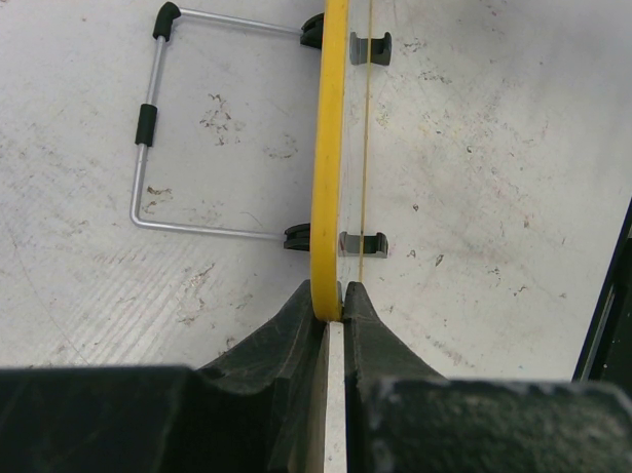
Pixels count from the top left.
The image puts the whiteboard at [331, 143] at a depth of ten centimetres.
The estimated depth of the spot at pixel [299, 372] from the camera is eight centimetres.
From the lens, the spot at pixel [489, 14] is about forty-one centimetres away.
